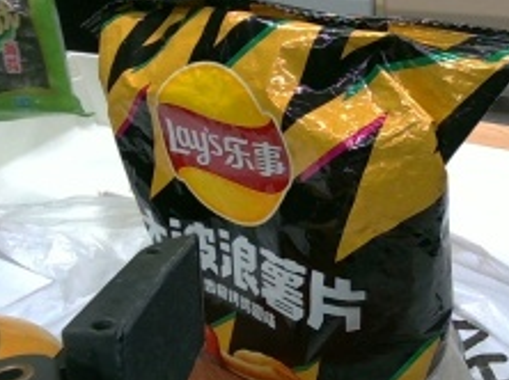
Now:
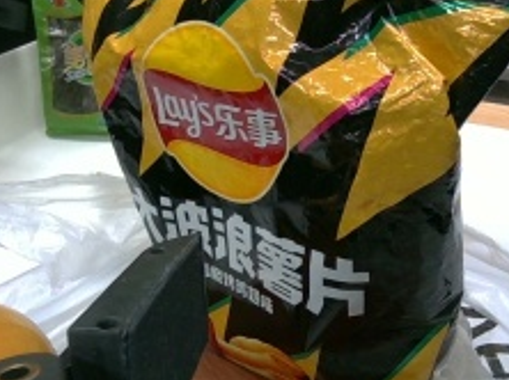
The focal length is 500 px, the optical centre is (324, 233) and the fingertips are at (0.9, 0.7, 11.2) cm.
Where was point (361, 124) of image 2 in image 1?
[358, 159]
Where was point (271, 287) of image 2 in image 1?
[274, 303]
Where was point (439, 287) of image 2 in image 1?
[430, 304]
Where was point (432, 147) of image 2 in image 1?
[422, 180]
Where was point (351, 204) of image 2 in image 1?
[349, 230]
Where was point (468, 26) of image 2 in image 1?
[453, 75]
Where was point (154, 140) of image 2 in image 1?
[165, 166]
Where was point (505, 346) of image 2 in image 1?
[497, 356]
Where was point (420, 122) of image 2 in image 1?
[411, 158]
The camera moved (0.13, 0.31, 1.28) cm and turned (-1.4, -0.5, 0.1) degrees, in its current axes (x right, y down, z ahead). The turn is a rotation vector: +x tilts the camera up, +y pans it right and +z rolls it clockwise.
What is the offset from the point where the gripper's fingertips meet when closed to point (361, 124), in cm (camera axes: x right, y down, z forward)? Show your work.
In image 1: (358, 159)
Lens distortion: small
With the camera's turn undone = (358, 159) rotated by (1.4, 0.5, -0.1) degrees = (362, 146)
Disparity in y = 146 - 124 = 22 px
Pixels from centre = 146 - 233 = -87 px
Depth = (focal length * move down - pixels from centre * move ahead) / disparity = (500 * 0.31 - (-87) * 1.28) / 22 = (155 - (-111.36)) / 22 = 266.36 / 22 = 12.1 cm
Right of the camera = (x - centre x) * depth / focal length = (361 - 324) * 12.1 / 500 = 0.9 cm
Down from the camera = (y - centre y) * depth / focal length = (124 - 233) * 12.1 / 500 = -2.6 cm
Offset = (right, down, depth) - fingertips = (0.9, -2.6, 12.1) - (0.9, 0.7, 11.2) = (0.0, -3.3, 0.9) cm
Between the fingers? no
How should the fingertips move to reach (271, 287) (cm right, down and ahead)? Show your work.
In image 1: (274, 303)
Lens distortion: small
With the camera's turn undone = (274, 303) rotated by (1.4, 0.5, -0.1) degrees = (279, 291)
Disparity in x = 279 - 271 = 8 px, too small to triangulate
Depth: about 16.7 cm
Right of the camera = (x - centre x) * depth / focal length = (271 - 324) * 16.7 / 500 = -1.8 cm
Down from the camera = (y - centre y) * depth / focal length = (287 - 233) * 16.7 / 500 = 1.8 cm
Offset = (right, down, depth) - fingertips = (-1.8, 1.8, 16.7) - (0.9, 0.7, 11.2) = (-2.7, 1.1, 5.5) cm
Between the fingers? no
